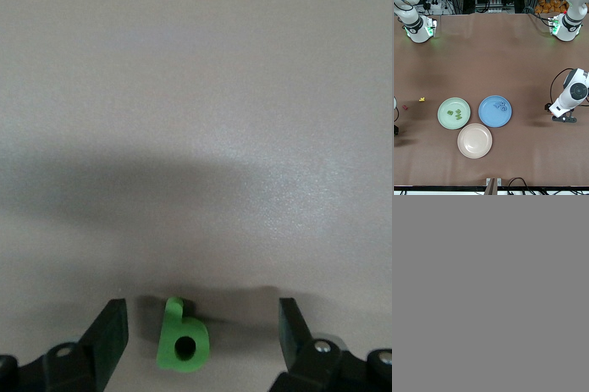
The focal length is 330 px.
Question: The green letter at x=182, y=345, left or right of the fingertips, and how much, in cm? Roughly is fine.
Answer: Left 1 cm.

